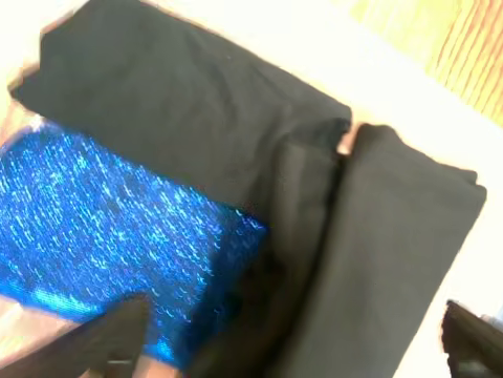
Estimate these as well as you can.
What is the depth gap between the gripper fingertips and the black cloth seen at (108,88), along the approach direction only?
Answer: roughly 5.9 inches
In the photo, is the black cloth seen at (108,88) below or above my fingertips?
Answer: above
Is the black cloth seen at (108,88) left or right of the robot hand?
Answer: left
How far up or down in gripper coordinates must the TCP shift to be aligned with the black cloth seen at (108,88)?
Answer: 1.4 inches up
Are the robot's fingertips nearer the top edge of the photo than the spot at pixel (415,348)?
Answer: yes
